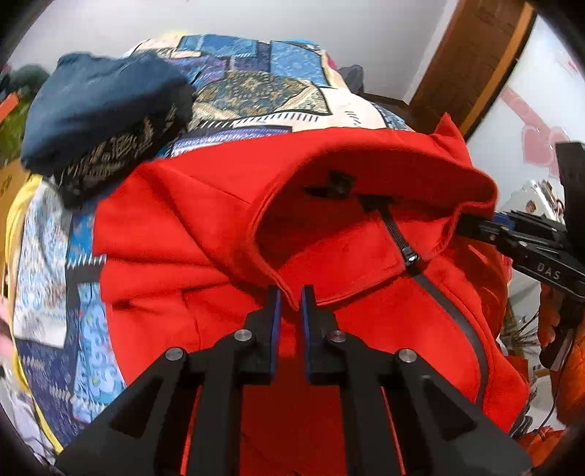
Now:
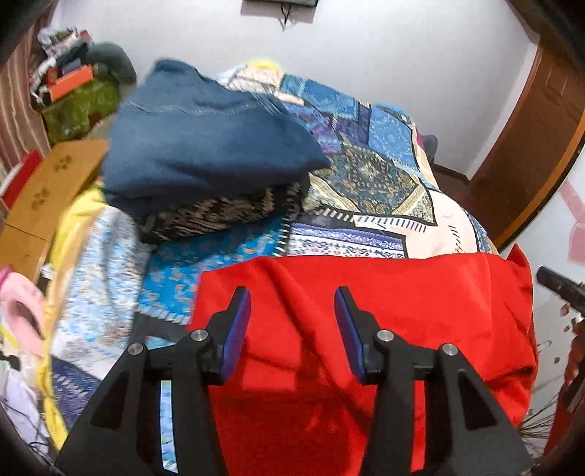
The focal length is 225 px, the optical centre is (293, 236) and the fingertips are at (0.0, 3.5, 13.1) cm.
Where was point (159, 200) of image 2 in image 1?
[60, 154]
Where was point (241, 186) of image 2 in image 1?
[117, 121]
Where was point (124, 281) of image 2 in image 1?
[56, 244]
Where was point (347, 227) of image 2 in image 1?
[224, 130]
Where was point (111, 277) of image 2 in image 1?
[46, 245]
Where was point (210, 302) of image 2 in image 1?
[104, 227]
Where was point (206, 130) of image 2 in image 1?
[89, 91]
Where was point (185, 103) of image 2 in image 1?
[79, 80]
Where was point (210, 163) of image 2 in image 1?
[88, 108]
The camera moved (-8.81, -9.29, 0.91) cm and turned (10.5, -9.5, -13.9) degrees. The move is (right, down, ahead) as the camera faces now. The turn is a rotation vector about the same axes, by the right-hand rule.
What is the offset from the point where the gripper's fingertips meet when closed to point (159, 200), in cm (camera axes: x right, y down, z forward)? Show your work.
In image 1: (60, 154)
Lens distortion: too large to triangulate
Estimated depth ≈ 19.5 cm
Right of the camera ≈ -13.5 cm
Down from the camera ≈ -3.7 cm
Offset = (right, down, depth) - fingertips = (-13.5, -3.7, 19.5) - (0.0, 3.5, 13.1) = (-13.5, -7.2, 6.4) cm
Between the fingers? no
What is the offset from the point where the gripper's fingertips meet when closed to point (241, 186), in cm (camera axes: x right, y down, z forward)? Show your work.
In image 1: (117, 121)
Lens distortion: too large to triangulate
Estimated depth ≈ 22.7 cm
Right of the camera ≈ -5.5 cm
Down from the camera ≈ -5.2 cm
Offset = (right, down, depth) - fingertips = (-5.5, -5.2, 22.7) - (0.0, 3.5, 13.1) = (-5.5, -8.7, 9.6) cm
Between the fingers? no
